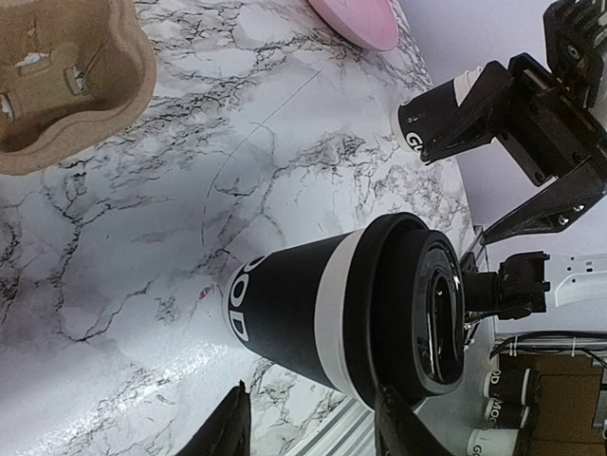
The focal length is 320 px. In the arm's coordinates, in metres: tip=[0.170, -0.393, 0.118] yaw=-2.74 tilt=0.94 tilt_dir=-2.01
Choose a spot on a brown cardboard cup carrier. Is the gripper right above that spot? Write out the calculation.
Brown cardboard cup carrier: pixel (79, 62)
Spot straight below the gripper: (179, 346)
Offset right in the image ≈ -0.079 m
Offset up in the image ≈ 0.159 m
Image right, in the arm's axes = (cos(yaw), sin(yaw)) = (cos(-2.74), sin(-2.74)) = (-0.920, -0.391)
Image up, in the arm's axes = (-sin(yaw), cos(yaw)) = (0.391, -0.920)
Move = offset right × image right + offset up × image up = -0.079 × (-0.920, -0.391) + 0.159 × (0.391, -0.920) = (0.135, -0.115) m
Goal = tip + move = (0.170, -0.393) + (0.135, -0.115) = (0.305, -0.508) m
Distance to move = √(0.135² + (-0.115)²) = 0.177 m
Lined up (within 0.02 m)? 0.177 ≥ 0.02, so no
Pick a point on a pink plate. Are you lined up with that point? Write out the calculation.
Pink plate: pixel (365, 23)
Spot straight below the gripper: (179, 346)
Offset right in the image ≈ 0.211 m
Offset up in the image ≈ 0.366 m
Image right, in the arm's axes = (cos(yaw), sin(yaw)) = (cos(-2.74), sin(-2.74)) = (-0.920, -0.391)
Image up, in the arm's axes = (-sin(yaw), cos(yaw)) = (0.391, -0.920)
Move = offset right × image right + offset up × image up = 0.211 × (-0.920, -0.391) + 0.366 × (0.391, -0.920) = (-0.051, -0.419) m
Goal = tip + move = (0.170, -0.393) + (-0.051, -0.419) = (0.119, -0.812) m
Distance to move = √((-0.051)² + (-0.419)²) = 0.422 m
Lined up (within 0.02 m)? 0.422 ≥ 0.02, so no
